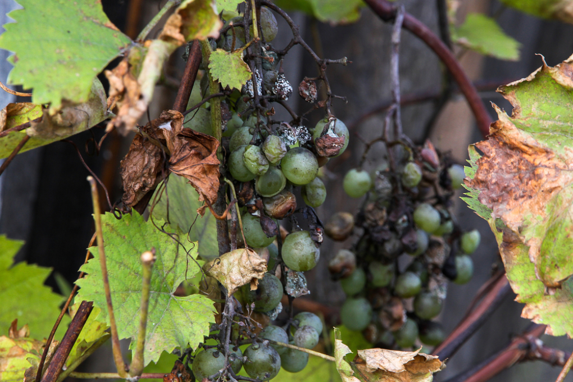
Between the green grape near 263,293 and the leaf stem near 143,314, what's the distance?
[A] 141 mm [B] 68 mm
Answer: [B]
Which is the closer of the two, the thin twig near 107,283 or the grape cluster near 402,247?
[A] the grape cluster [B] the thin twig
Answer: [B]
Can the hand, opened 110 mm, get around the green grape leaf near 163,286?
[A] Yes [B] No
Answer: [A]
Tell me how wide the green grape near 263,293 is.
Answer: 13 mm
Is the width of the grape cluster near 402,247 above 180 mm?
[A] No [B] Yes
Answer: [A]
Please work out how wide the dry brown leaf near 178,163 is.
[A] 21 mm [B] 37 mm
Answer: [B]
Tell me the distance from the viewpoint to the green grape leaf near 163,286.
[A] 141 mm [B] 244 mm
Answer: [B]
